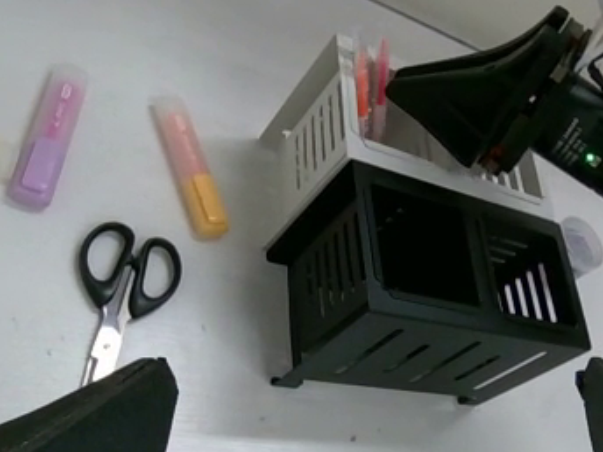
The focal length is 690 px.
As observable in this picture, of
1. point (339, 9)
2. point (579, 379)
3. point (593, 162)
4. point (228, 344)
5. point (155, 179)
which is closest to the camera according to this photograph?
point (593, 162)

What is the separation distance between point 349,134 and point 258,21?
0.850ft

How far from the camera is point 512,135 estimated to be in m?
0.427

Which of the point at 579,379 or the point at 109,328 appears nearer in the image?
the point at 109,328

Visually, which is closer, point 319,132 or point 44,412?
point 44,412

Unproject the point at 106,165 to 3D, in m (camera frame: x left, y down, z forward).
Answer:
(0.132, -0.040, 0.505)

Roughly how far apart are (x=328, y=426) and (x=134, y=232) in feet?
0.620

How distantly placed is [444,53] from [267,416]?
0.498 metres

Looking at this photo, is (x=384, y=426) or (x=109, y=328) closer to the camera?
(x=109, y=328)

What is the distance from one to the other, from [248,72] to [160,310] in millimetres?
247

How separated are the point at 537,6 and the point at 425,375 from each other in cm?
53.1

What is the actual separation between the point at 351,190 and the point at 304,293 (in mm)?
87

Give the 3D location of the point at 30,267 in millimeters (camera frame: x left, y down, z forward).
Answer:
(162, 26, 442)

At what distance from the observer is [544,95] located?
40.4 centimetres

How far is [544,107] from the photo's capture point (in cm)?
40.4

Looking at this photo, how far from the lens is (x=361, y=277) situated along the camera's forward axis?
40.9 cm

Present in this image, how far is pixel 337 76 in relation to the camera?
19.41 inches

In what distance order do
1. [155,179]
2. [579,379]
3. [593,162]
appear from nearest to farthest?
[593,162]
[155,179]
[579,379]

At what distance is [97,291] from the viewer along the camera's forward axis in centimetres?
44.7

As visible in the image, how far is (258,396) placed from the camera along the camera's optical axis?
1.527ft

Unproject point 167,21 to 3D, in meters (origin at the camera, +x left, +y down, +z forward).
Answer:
(0.107, -0.166, 0.604)

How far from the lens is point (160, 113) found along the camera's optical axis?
1.782 ft

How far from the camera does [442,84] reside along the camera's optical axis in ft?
1.462
